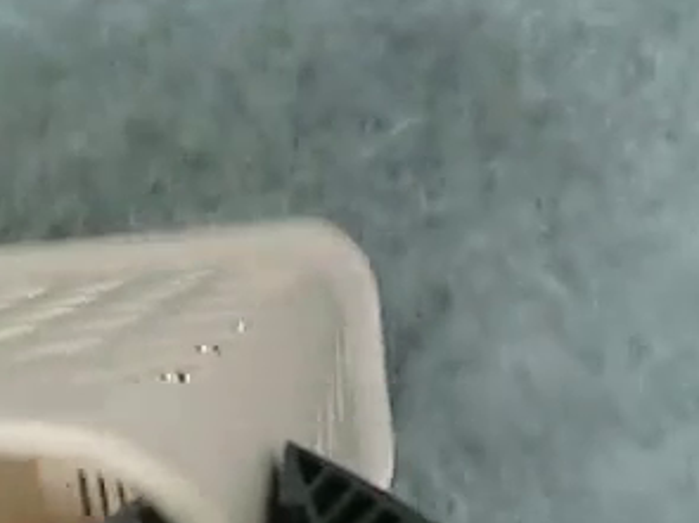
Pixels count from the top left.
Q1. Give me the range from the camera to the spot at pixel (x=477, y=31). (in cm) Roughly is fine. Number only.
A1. 30

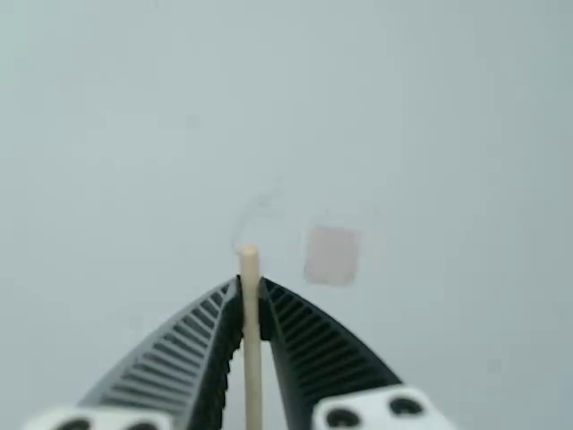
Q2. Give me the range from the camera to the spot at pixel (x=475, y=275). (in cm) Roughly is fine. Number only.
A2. 42

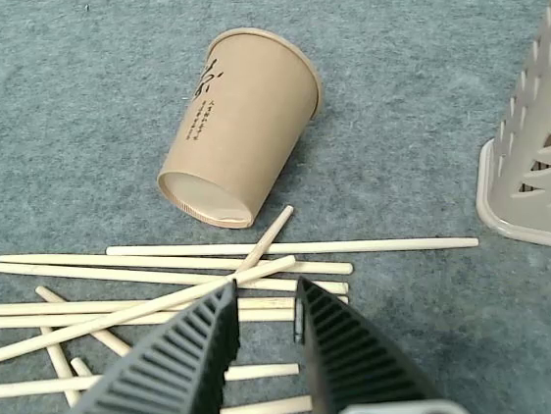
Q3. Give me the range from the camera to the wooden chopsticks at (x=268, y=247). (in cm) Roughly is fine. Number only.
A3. 22

